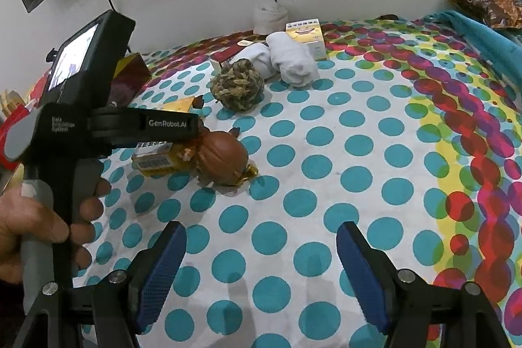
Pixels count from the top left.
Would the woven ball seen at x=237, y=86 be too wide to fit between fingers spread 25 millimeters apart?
Yes.
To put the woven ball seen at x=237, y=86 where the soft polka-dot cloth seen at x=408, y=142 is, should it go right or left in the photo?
Right.
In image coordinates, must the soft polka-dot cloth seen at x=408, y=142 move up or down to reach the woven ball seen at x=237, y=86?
Up.
